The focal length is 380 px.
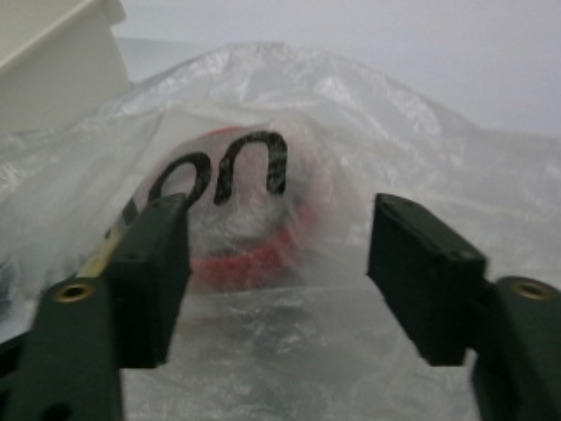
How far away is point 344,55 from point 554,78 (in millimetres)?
141

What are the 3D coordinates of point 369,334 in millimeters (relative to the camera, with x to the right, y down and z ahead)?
(38, 54, 169)

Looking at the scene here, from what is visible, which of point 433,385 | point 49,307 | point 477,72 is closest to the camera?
point 49,307

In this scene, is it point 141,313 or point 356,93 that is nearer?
point 141,313

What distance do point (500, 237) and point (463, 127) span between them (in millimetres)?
80

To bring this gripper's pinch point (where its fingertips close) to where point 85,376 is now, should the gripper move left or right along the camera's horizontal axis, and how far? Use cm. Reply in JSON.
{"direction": "left", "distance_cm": 2.8}

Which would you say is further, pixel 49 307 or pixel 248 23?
pixel 248 23

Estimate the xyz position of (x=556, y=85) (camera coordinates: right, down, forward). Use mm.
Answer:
(173, -79, 248)

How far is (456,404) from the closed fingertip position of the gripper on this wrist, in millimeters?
96

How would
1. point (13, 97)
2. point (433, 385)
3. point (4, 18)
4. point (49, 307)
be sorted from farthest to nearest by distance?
point (4, 18)
point (13, 97)
point (433, 385)
point (49, 307)

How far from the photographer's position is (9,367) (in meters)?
0.064

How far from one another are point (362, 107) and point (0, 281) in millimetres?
241

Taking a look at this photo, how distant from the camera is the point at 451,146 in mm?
230

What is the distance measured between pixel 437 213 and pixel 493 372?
0.146 m

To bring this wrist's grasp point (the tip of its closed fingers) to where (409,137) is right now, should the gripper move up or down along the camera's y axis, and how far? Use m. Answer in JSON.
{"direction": "up", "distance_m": 0.051}

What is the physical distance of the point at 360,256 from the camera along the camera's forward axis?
0.631 feet

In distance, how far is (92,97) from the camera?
0.281 m

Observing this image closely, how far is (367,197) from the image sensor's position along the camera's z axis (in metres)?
0.216

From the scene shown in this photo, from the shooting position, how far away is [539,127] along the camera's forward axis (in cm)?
22.9

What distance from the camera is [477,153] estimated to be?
8.83 inches

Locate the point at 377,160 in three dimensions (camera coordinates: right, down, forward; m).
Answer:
(0.058, -0.030, 0.232)

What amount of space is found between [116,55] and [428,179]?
0.814 ft

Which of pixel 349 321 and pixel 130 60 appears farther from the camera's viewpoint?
pixel 130 60

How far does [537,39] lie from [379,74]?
0.365ft

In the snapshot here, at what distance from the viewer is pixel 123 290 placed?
0.071m

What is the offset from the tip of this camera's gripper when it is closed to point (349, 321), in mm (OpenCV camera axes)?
(28, 43, 59)

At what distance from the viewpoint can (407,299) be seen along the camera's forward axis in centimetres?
8.7
